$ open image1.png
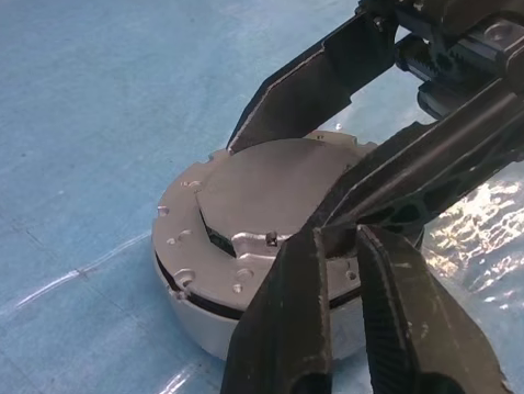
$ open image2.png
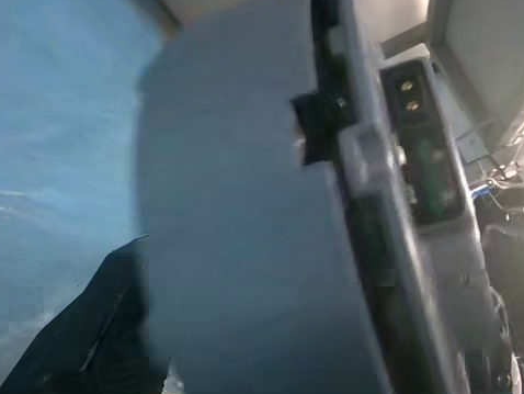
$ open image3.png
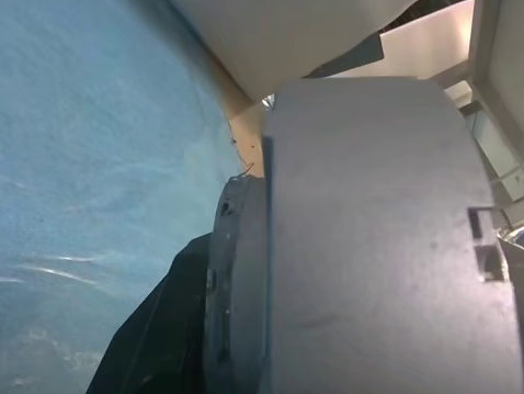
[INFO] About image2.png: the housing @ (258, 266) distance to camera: 0.058 meters
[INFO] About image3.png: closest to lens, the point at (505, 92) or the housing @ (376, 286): the housing @ (376, 286)
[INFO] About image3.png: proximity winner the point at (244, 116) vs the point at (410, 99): the point at (410, 99)
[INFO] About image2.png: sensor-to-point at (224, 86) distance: 0.064 meters
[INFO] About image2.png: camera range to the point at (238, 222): 0.059 meters
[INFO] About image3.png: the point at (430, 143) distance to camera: 0.064 meters
